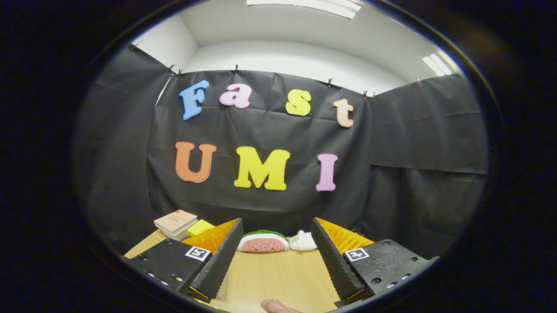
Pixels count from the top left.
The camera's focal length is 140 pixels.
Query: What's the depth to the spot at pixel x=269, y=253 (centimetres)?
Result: 59.9
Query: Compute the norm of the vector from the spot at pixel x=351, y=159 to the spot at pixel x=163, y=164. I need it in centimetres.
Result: 143.8
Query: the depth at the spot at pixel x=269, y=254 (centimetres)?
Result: 58.6
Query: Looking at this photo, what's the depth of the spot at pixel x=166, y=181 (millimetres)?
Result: 766
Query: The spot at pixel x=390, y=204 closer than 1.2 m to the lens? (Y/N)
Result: Y
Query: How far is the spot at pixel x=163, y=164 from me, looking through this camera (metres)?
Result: 0.765
